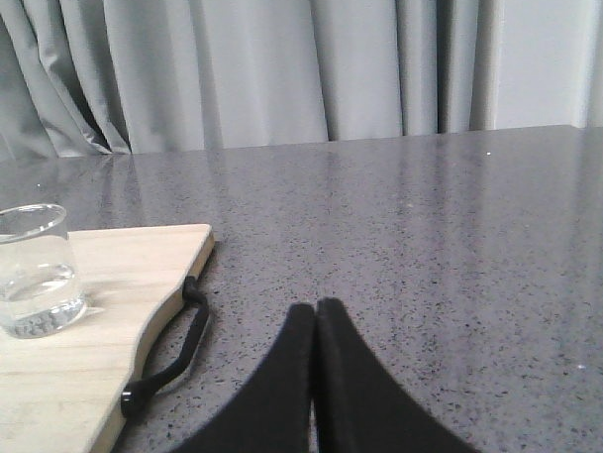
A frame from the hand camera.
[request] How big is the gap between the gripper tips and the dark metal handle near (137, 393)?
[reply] 15.1 cm
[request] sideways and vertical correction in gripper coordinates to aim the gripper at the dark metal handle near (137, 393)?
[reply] 8.5 cm to the left; 9.1 cm down
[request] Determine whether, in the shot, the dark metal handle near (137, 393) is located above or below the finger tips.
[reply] below
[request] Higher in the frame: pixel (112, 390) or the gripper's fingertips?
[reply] the gripper's fingertips
